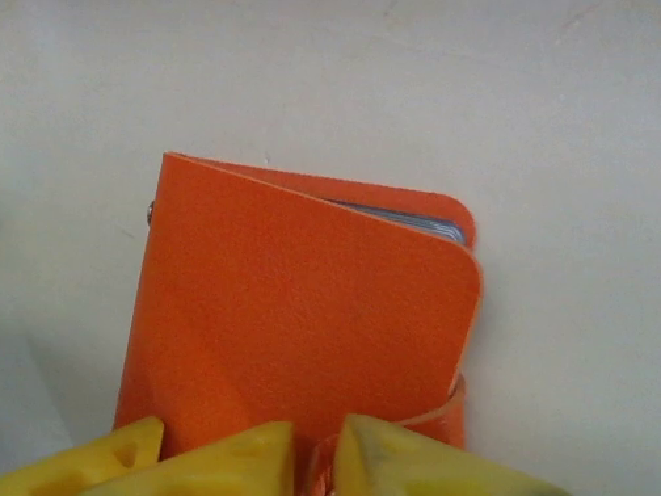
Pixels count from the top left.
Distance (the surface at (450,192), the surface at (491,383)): 36 millimetres
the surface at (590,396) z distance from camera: 87 millimetres
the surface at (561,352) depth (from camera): 89 millimetres
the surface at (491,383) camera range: 93 millimetres
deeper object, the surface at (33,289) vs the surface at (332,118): The surface at (33,289)
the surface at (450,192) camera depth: 97 millimetres
